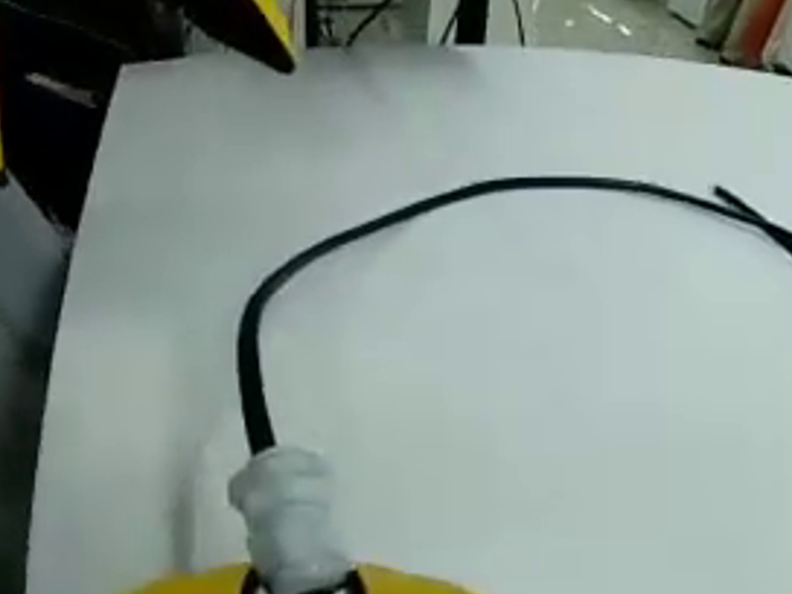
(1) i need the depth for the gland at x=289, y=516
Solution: Approx. 12.2 cm.
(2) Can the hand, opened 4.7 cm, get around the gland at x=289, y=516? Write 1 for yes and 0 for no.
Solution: 1
